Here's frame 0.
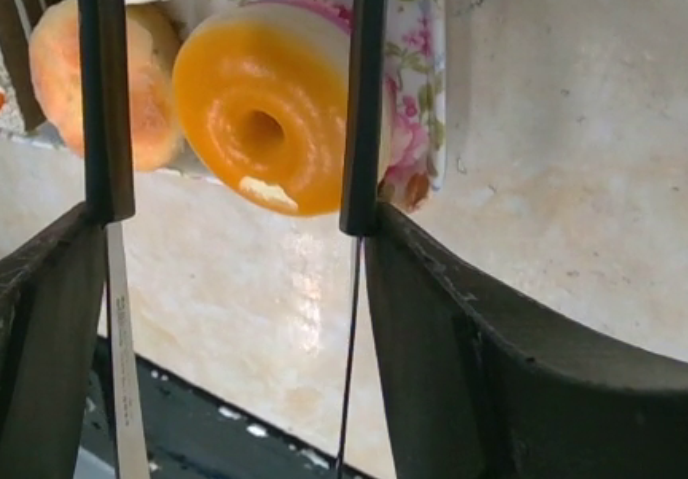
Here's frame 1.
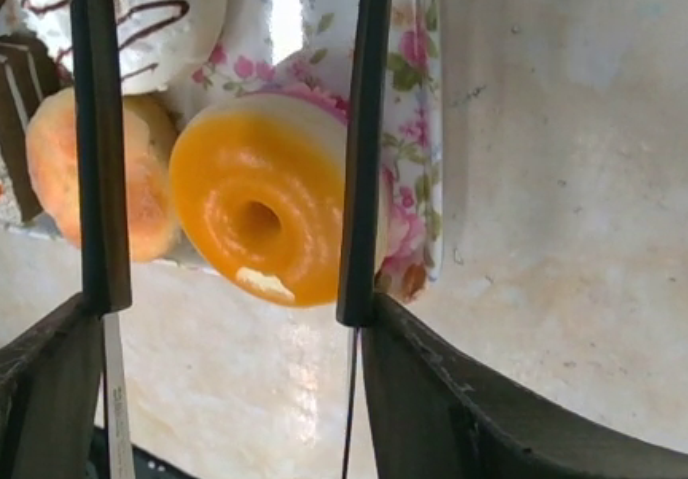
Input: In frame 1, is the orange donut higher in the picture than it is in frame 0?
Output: no
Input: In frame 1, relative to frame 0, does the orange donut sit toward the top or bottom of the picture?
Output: bottom
